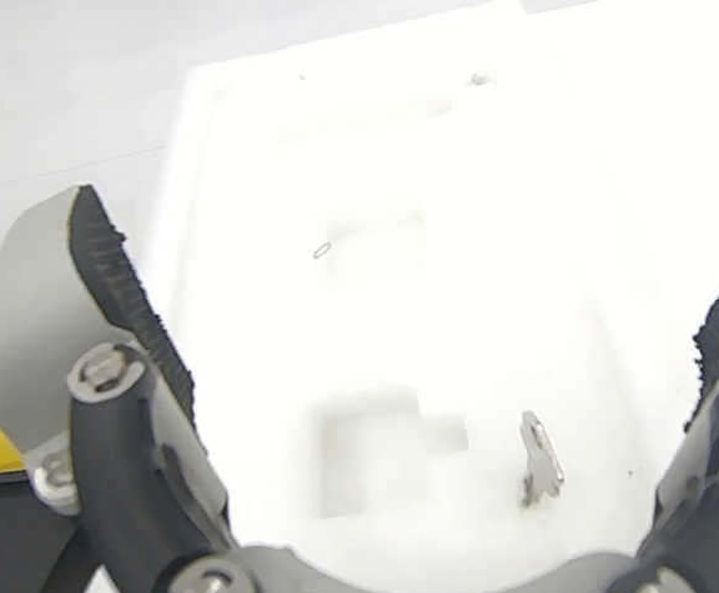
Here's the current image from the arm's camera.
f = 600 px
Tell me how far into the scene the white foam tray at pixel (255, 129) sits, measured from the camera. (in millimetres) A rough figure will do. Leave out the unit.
306
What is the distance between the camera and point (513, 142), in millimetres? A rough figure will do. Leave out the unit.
258
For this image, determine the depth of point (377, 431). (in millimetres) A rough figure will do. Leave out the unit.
215
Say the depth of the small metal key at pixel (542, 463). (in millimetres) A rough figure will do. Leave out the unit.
189
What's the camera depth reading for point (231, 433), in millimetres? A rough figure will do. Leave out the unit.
222
